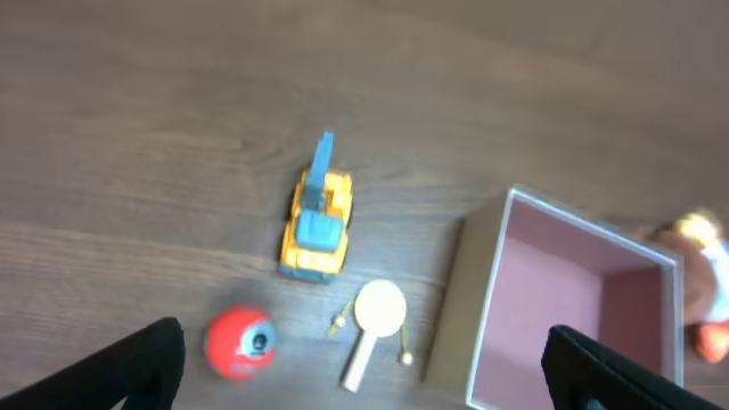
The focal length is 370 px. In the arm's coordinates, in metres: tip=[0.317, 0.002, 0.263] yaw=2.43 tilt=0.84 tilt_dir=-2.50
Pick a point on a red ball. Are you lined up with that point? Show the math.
Red ball: at (242, 331)
Going straight down, the gripper lands at: (294, 340)
Gap right in the picture ≈ -0.045 m
Gap up in the picture ≈ 0.006 m
Picture right, in the arm's axes = (cos(yaw), sin(yaw)) = (cos(2.43), sin(2.43)) = (-0.757, 0.653)
Picture up, in the arm's axes = (-sin(yaw), cos(yaw)) = (-0.653, -0.757)
Move = gap right · picture right + gap up · picture up = -0.045 · (-0.757, 0.653) + 0.006 · (-0.653, -0.757) = (0.030, -0.034) m
Target = tip + move = (0.317, 0.002) + (0.030, -0.034) = (0.347, -0.032) m
Distance to move = √(0.030² + (-0.034)²) = 0.045 m
Lined up (within 0.02 m)? 0.045 ≥ 0.02, so no
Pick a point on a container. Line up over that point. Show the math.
Container: at (548, 272)
Going straight down, the gripper lands at: (294, 340)
Gap right in the picture ≈ 0.287 m
Gap up in the picture ≈ 0.079 m
Picture right, in the arm's axes = (cos(yaw), sin(yaw)) = (cos(2.43), sin(2.43)) = (-0.757, 0.653)
Picture up, in the arm's axes = (-sin(yaw), cos(yaw)) = (-0.653, -0.757)
Move = gap right · picture right + gap up · picture up = 0.287 · (-0.757, 0.653) + 0.079 · (-0.653, -0.757) = (-0.269, 0.128) m
Target = tip + move = (0.317, 0.002) + (-0.269, 0.128) = (0.048, 0.130) m
Distance to move = √((-0.269)² + 0.128²) = 0.298 m
Already lined up (within 0.02 m)? 0.298 ≥ 0.02, so no
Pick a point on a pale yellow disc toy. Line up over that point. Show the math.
Pale yellow disc toy: at (381, 305)
Going straight down, the gripper lands at: (294, 340)
Gap right in the picture ≈ 0.081 m
Gap up in the picture ≈ 0.034 m
Picture right, in the arm's axes = (cos(yaw), sin(yaw)) = (cos(2.43), sin(2.43)) = (-0.757, 0.653)
Picture up, in the arm's axes = (-sin(yaw), cos(yaw)) = (-0.653, -0.757)
Move = gap right · picture right + gap up · picture up = 0.081 · (-0.757, 0.653) + 0.034 · (-0.653, -0.757) = (-0.084, 0.027) m
Target = tip + move = (0.317, 0.002) + (-0.084, 0.027) = (0.233, 0.029) m
Distance to move = √((-0.084)² + 0.027²) = 0.088 m
Already lined up (within 0.02 m)? 0.088 ≥ 0.02, so no
